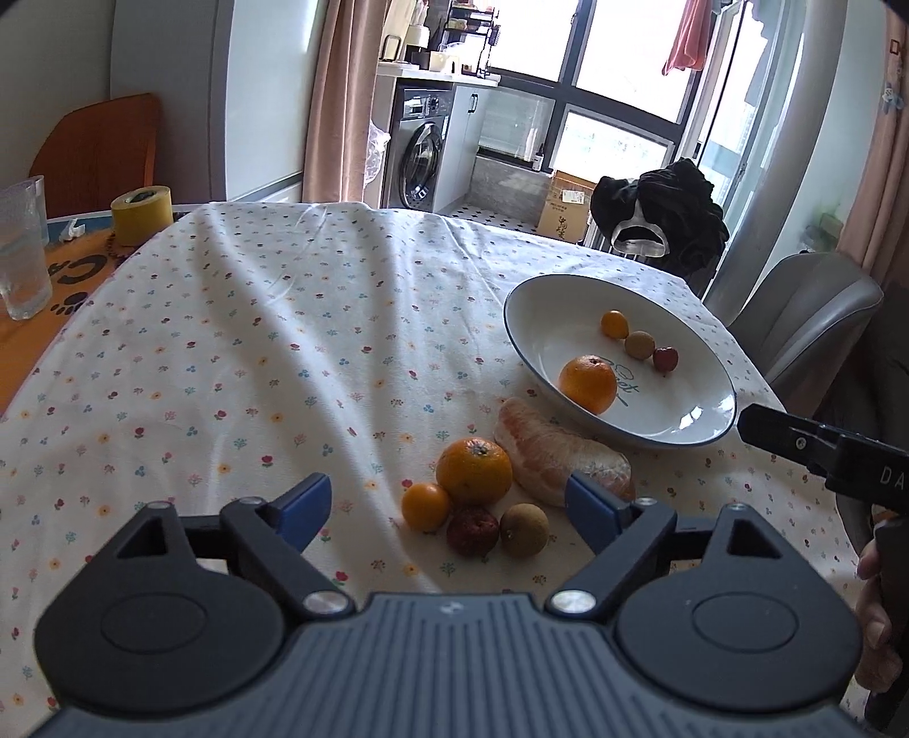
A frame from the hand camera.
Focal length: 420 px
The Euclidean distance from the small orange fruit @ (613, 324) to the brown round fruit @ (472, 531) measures 25.1 centimeters.
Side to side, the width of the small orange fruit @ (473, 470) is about 4.0 centimeters.
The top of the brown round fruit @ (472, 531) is 1.8 centimeters above the tabletop.
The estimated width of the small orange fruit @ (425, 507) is 2.5 centimeters.
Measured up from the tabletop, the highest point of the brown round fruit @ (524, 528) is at 2.2 centimeters.
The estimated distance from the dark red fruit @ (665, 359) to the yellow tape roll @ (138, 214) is 57.4 centimeters.
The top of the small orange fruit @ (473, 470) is 3.3 centimeters above the tabletop.
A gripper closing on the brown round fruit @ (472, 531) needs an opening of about 2.5 centimeters.
